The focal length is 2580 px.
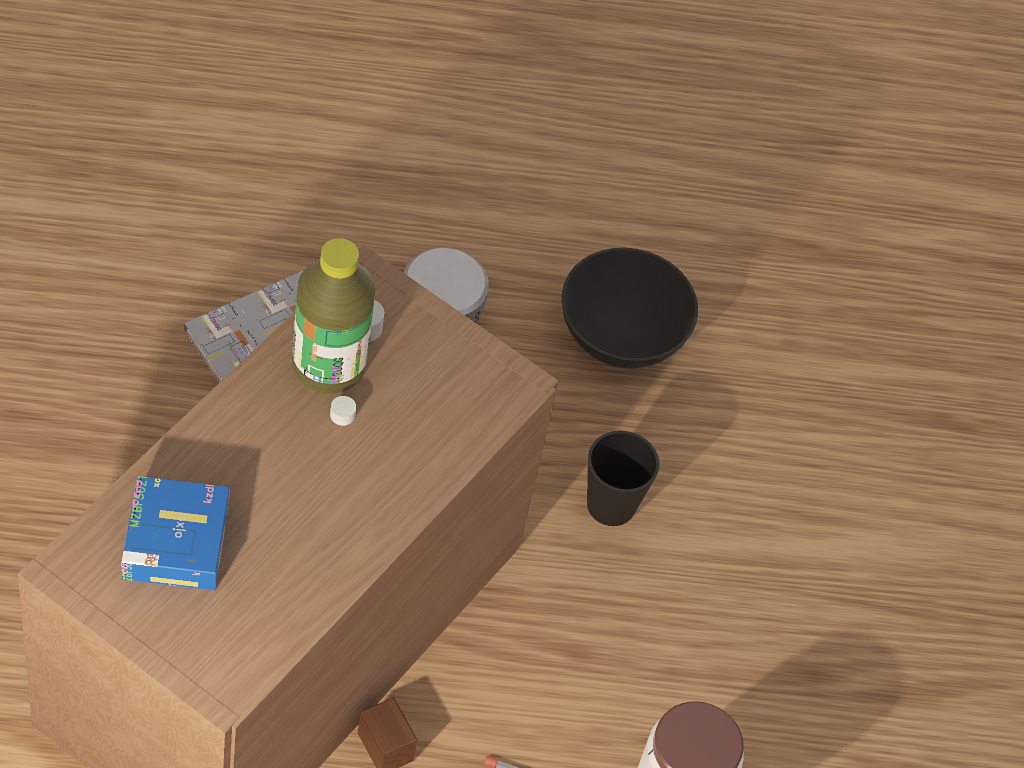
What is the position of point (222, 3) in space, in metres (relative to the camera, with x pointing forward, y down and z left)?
(2.743, -0.404, 0.307)

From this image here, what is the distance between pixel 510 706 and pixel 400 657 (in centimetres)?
11.6

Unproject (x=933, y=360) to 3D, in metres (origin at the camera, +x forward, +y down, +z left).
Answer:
(2.590, -0.024, -0.423)

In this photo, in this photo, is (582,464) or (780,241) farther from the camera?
(780,241)

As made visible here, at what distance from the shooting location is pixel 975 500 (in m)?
2.503

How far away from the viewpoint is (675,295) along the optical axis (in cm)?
256.0

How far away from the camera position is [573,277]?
2.539 meters

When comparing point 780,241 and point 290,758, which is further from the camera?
point 780,241

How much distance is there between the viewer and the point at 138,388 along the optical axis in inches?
97.05

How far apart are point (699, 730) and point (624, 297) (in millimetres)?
548

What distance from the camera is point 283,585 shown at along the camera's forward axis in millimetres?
2058

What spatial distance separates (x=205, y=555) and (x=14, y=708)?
34.1 cm

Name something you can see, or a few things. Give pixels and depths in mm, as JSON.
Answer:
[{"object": "bottle", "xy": [333, 319], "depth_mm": 2074}, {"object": "block", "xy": [387, 735], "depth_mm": 2244}]

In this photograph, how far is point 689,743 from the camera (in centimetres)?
217.9

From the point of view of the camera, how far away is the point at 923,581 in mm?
2446

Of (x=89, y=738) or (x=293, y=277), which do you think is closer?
(x=89, y=738)

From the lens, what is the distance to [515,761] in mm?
2294

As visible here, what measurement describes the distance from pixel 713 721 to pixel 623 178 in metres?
0.695
